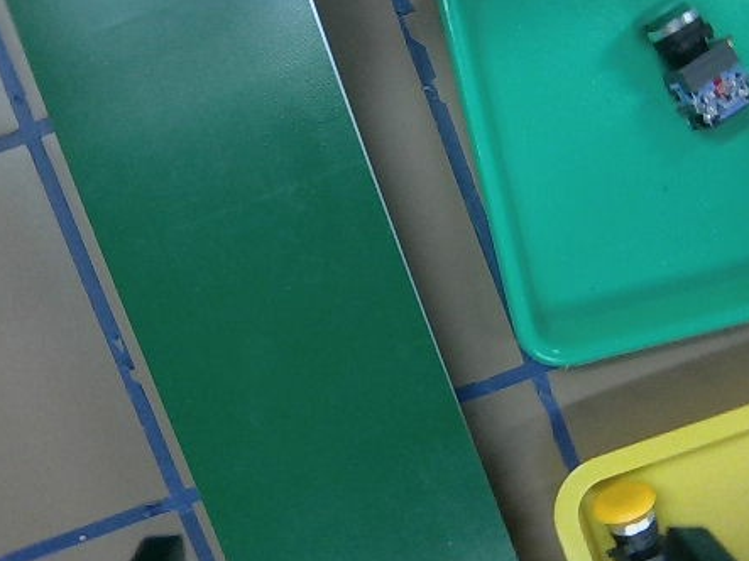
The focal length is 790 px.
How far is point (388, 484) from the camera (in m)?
0.42
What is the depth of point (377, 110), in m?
0.48
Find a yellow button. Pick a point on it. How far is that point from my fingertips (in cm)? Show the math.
Where the fingertips would meet: at (419, 550), depth ≈ 16.0 cm
Yellow button: at (623, 504), depth ≈ 47.0 cm
Ahead = object depth - fingertip depth = 47.0 - 16.0 = 31.0 cm
Right of the fingertips ≈ 14.4 cm
Down from the fingertips ≈ 8.4 cm
Distance = sqrt(ahead^2 + right^2 + down^2) = sqrt(31.0^2 + 14.4^2 + 8.4^2) = 35.2 cm
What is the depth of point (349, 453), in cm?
42.2
